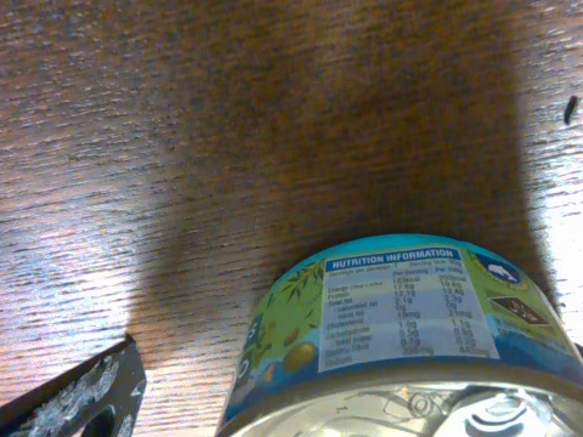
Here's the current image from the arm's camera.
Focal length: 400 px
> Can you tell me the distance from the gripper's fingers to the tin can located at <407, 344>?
Looks like 1.7 inches.
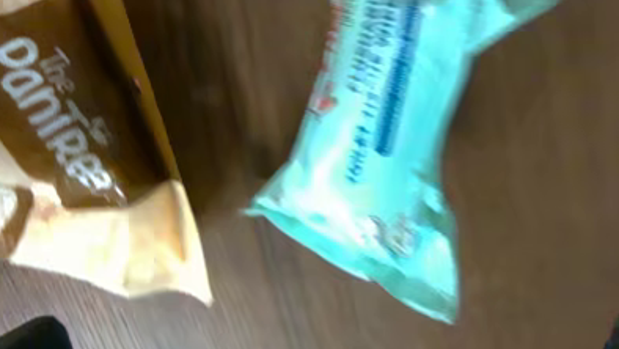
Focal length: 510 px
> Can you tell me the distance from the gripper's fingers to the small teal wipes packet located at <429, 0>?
Looks like 4.0 inches.
